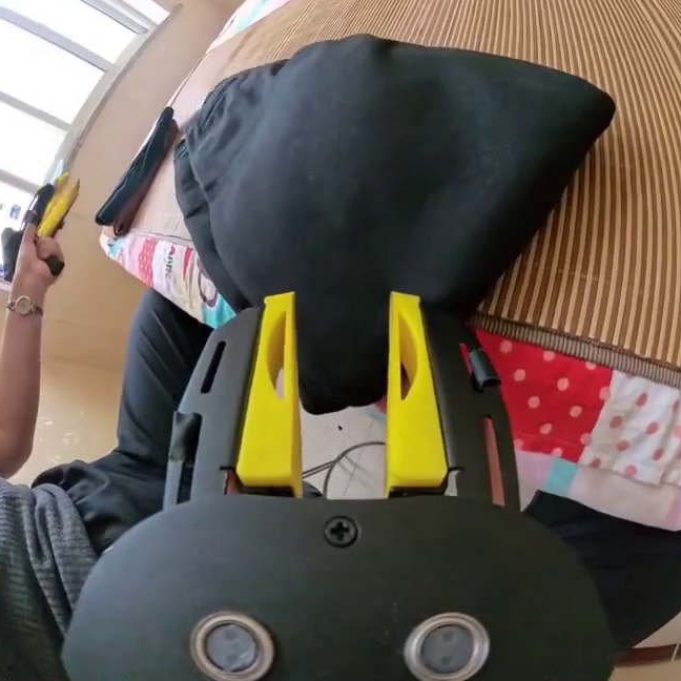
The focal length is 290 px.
Measured from the camera, the spot at pixel (518,398) is 16.0 cm away.
Of the two, the spot at pixel (115,379) and the spot at pixel (543,398), the one nearest the camera is the spot at pixel (543,398).
The depth at the spot at pixel (594,271) is 13.5 cm.
Comparing the spot at pixel (139,106) and the spot at pixel (135,167), the more distant object is the spot at pixel (139,106).
The segment joining the spot at pixel (135,167) and the spot at pixel (518,398) has a length of 96.8 cm.
Seen from the camera, the spot at pixel (510,318) lies at a depth of 16.4 cm.
The actual distance between the spot at pixel (115,379) and the spot at pixel (510,318) is close to 201.3 cm.
